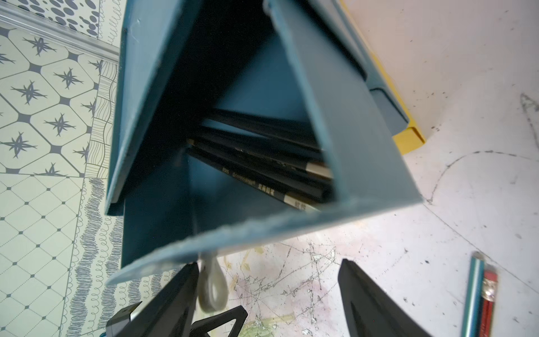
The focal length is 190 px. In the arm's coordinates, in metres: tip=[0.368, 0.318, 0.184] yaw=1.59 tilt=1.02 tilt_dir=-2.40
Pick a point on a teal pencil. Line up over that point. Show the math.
Teal pencil: pixel (470, 321)
Where the gripper would land: (380, 241)
Gap right in the image ≈ 0.060 m
Gap up in the image ≈ -0.050 m
Image right, in the arm's axes = (cos(yaw), sin(yaw)) = (cos(1.59), sin(1.59)) = (-0.019, 1.000)
Image up, in the arm's axes = (-sin(yaw), cos(yaw)) = (-1.000, -0.019)
Move = gap right × image right + gap up × image up = 0.060 × (-0.019, 1.000) + (-0.050) × (-1.000, -0.019) = (0.049, 0.061) m
Goal = tip + move = (0.368, 0.318) + (0.049, 0.061) = (0.417, 0.379) m
Length of the move = √(0.049² + 0.061²) = 0.078 m
Lined up already (within 0.02 m)? 0.078 ≥ 0.02, so no
